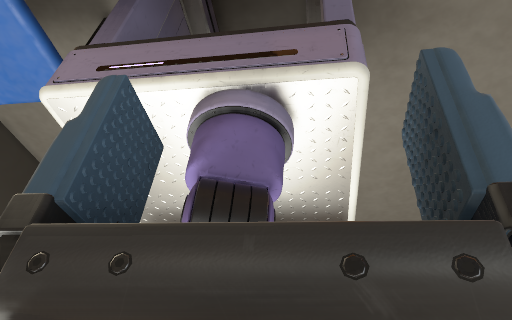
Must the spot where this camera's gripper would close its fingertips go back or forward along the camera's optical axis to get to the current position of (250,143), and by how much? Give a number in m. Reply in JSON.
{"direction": "forward", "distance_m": 0.418}

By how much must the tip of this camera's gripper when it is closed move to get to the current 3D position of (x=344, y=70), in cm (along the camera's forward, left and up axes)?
(41.4, -12.9, 11.6)

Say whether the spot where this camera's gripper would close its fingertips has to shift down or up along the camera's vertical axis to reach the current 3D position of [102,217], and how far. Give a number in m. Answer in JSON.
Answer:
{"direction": "down", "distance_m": 0.037}

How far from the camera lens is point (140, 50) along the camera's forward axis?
660 millimetres

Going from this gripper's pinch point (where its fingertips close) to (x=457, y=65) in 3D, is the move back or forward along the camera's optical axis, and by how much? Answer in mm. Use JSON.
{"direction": "back", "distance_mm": 31}

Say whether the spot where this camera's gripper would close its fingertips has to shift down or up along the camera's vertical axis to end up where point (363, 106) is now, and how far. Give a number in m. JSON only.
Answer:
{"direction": "up", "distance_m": 0.069}

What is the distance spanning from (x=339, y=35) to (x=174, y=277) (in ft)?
1.95

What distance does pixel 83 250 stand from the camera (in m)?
0.07

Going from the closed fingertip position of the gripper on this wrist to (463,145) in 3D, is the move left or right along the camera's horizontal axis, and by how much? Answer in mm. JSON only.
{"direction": "right", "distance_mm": 42}

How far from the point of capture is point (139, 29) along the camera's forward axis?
2.957 ft

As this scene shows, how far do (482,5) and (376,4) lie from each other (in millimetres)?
399

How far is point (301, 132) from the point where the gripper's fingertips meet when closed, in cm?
52.7

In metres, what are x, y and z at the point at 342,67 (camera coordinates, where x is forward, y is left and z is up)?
(0.543, -0.131, 0.140)

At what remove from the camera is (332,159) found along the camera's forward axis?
2.296 ft

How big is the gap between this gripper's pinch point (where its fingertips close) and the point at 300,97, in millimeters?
470

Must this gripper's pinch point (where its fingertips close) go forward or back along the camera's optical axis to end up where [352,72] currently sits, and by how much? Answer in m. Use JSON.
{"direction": "forward", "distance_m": 0.414}

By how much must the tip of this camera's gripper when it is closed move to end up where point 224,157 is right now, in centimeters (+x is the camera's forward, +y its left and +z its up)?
(41.2, 5.3, -1.6)

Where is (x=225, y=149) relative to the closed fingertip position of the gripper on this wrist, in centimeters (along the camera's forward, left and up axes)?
(41.4, 5.1, -0.4)

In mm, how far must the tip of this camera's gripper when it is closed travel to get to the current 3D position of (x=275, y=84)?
454

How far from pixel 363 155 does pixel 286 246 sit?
213.0 cm
